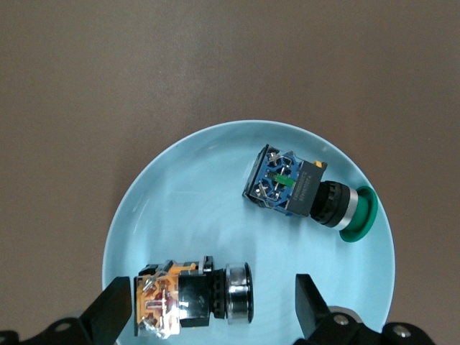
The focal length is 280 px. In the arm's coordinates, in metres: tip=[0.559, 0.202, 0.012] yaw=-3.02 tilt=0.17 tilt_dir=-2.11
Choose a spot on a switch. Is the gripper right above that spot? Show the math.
Switch: pixel (189, 295)
Spot straight below the gripper: (214, 281)
Offset right in the image ≈ -0.015 m
Offset up in the image ≈ -0.003 m
Image right, in the arm's axes = (cos(yaw), sin(yaw)) = (cos(-3.02), sin(-3.02)) = (-0.993, -0.121)
Image up, in the arm's axes = (-sin(yaw), cos(yaw)) = (0.121, -0.993)
Move = offset right · image right + offset up · image up = -0.015 · (-0.993, -0.121) + (-0.003) · (0.121, -0.993) = (0.015, 0.005) m
Target = tip + move = (0.559, 0.202) + (0.015, 0.005) = (0.574, 0.207) m
Distance to move = √(0.015² + 0.005²) = 0.016 m
Lined up (within 0.02 m)? 0.016 < 0.02, so yes
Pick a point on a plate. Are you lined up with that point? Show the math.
Plate: pixel (202, 193)
Spot straight below the gripper: (214, 281)
Offset right in the image ≈ -0.007 m
Offset up in the image ≈ 0.051 m
Image right, in the arm's axes = (cos(yaw), sin(yaw)) = (cos(-3.02), sin(-3.02)) = (-0.993, -0.121)
Image up, in the arm's axes = (-sin(yaw), cos(yaw)) = (0.121, -0.993)
Move = offset right · image right + offset up · image up = -0.007 · (-0.993, -0.121) + 0.051 · (0.121, -0.993) = (0.013, -0.050) m
Target = tip + move = (0.559, 0.202) + (0.013, -0.050) = (0.572, 0.152) m
Distance to move = √(0.013² + (-0.050)²) = 0.052 m
Lined up (within 0.02 m)? 0.052 ≥ 0.02, so no
